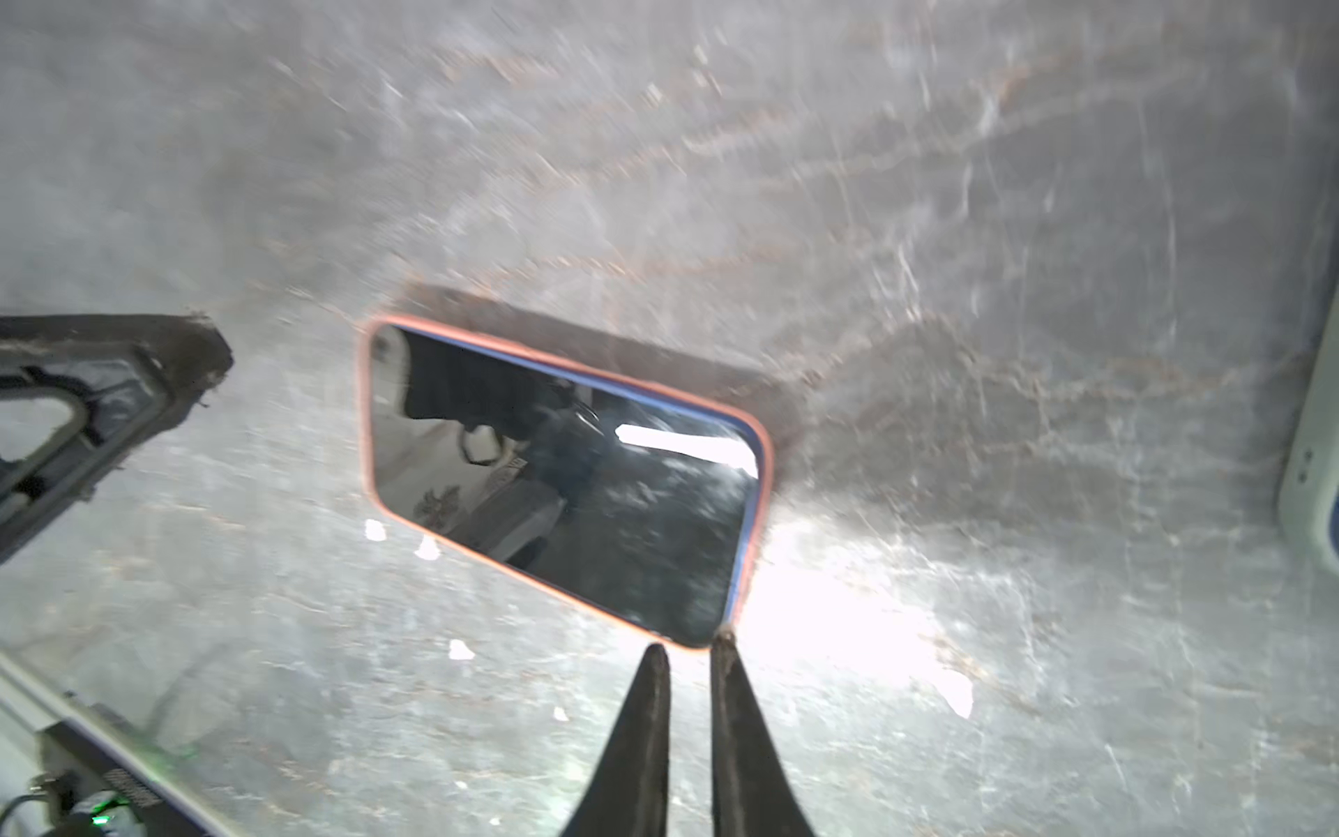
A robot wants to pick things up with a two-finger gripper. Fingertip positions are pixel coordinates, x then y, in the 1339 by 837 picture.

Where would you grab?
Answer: [[520, 585], [555, 326]]

